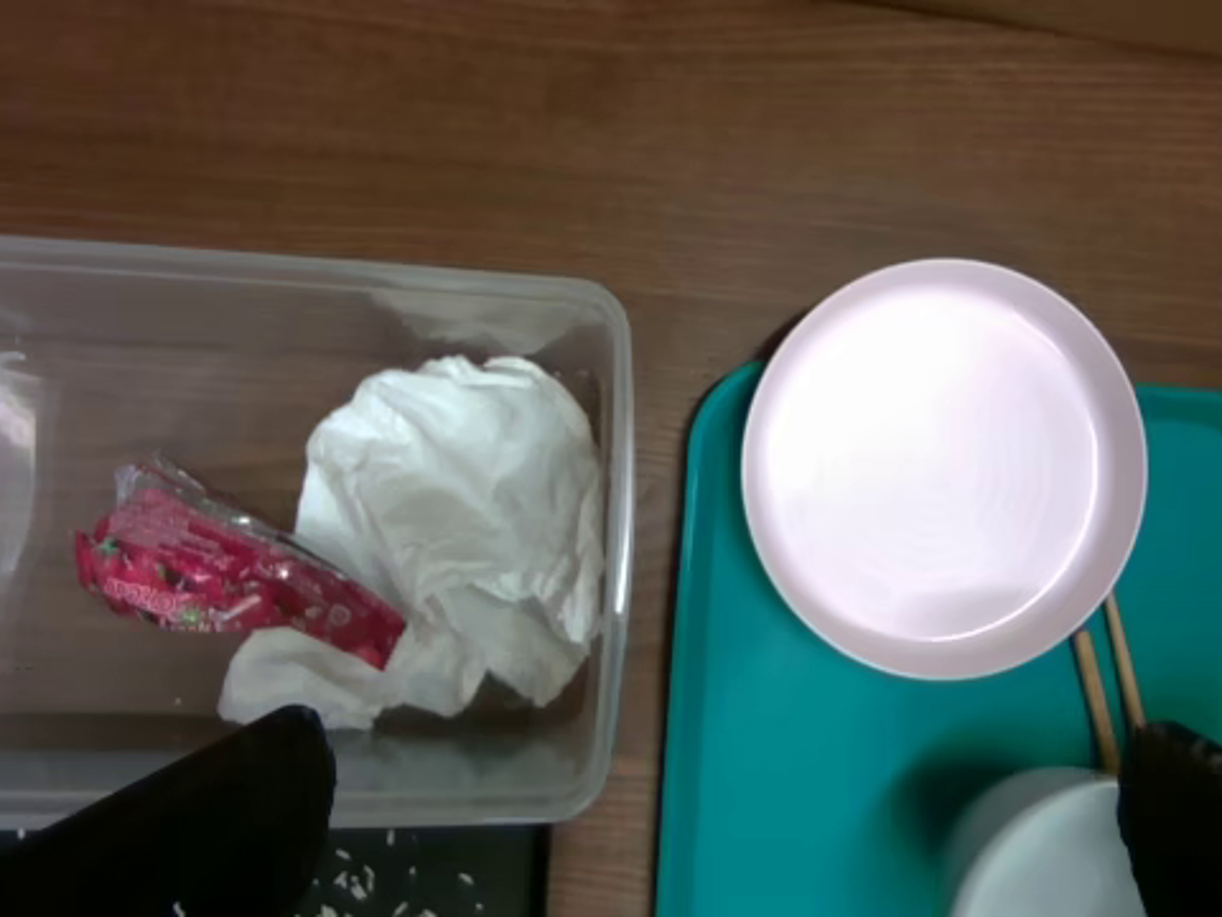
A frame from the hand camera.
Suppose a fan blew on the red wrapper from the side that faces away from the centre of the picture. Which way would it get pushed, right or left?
right
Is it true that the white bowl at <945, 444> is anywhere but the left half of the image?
yes
